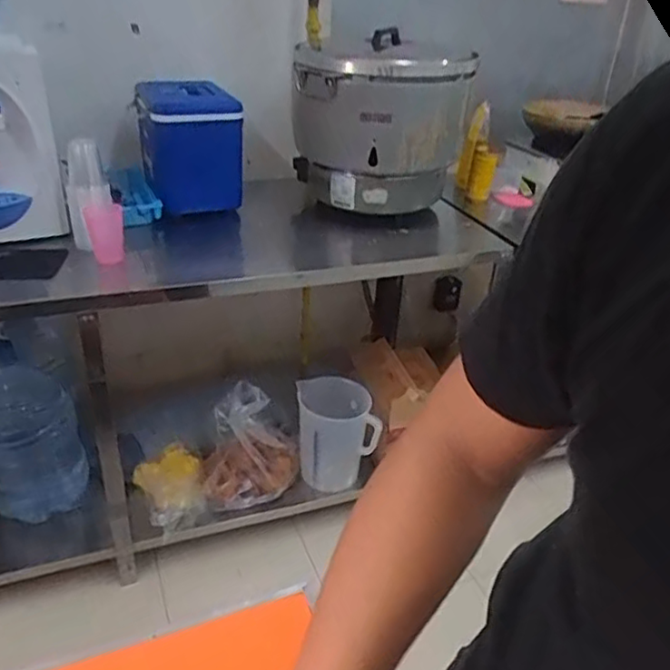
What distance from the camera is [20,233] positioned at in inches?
59.86

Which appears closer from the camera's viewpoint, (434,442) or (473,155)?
(434,442)

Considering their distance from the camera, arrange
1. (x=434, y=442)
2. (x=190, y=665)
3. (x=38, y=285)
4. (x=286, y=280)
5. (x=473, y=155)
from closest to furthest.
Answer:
(x=434, y=442)
(x=190, y=665)
(x=38, y=285)
(x=286, y=280)
(x=473, y=155)

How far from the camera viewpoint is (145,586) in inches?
64.89

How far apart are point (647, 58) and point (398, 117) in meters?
1.295

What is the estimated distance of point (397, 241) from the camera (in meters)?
1.653

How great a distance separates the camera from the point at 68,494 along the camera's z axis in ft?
5.612

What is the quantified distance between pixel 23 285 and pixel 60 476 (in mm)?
606

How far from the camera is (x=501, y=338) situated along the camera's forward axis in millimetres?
375

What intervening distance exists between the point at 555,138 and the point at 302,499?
1345mm

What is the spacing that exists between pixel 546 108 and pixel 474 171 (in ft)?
1.257

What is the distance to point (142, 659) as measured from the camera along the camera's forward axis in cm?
66.2

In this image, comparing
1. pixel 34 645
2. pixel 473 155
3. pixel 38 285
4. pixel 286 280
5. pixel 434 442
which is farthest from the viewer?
pixel 473 155

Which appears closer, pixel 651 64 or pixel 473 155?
pixel 473 155

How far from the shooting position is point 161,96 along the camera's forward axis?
61.32 inches

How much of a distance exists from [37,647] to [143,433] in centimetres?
60.5

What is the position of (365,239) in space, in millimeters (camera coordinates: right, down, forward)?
(78, -244, 1649)

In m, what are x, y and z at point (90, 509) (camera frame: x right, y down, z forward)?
(-0.676, 0.483, 1.786)

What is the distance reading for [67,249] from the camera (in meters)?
1.458

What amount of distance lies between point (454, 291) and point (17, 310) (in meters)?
1.751

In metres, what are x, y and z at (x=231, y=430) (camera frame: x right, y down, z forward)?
(-0.279, 0.257, 1.736)

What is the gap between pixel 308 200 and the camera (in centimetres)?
185.7
